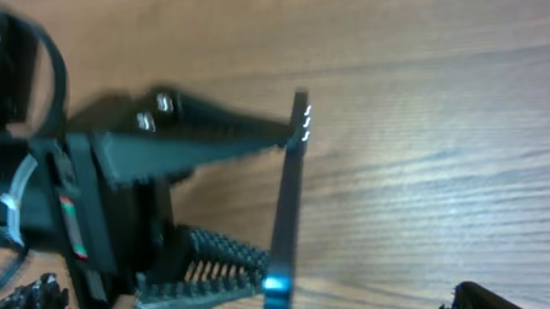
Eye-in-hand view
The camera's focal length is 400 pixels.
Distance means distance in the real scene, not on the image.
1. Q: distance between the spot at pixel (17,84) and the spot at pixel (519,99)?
approx. 15.0 inches
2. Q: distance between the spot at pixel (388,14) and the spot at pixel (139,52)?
approx. 11.9 inches
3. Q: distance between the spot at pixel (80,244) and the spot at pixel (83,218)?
approx. 0.6 inches
